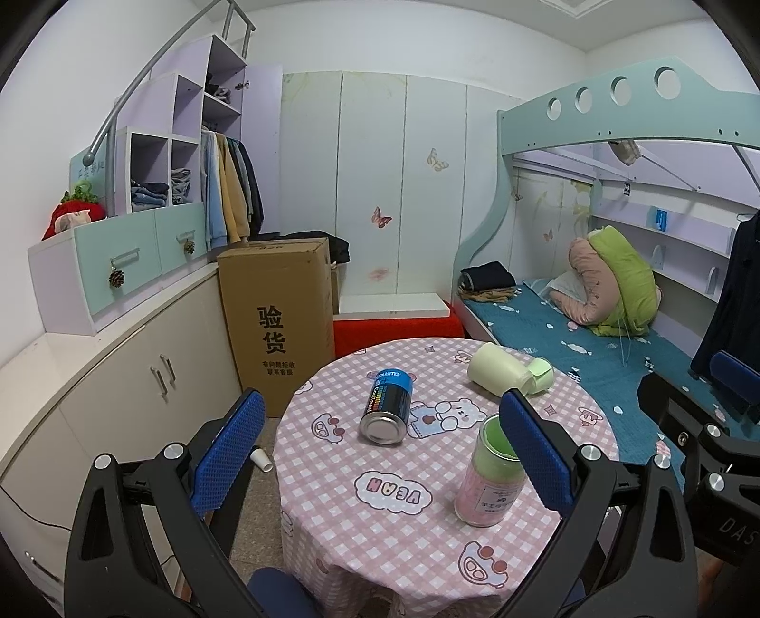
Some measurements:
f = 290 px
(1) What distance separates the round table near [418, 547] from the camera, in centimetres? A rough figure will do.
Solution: About 24 cm.
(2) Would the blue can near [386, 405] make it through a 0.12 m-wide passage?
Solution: Yes.
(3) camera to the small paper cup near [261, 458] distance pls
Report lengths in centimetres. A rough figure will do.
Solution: Estimated at 113 cm.
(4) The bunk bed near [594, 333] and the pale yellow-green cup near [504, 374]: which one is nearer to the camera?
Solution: The pale yellow-green cup is closer to the camera.
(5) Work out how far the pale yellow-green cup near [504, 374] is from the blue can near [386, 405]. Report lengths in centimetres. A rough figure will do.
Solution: Somewhere around 22 cm.
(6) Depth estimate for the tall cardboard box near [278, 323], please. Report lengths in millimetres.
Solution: I'd estimate 1191 mm.
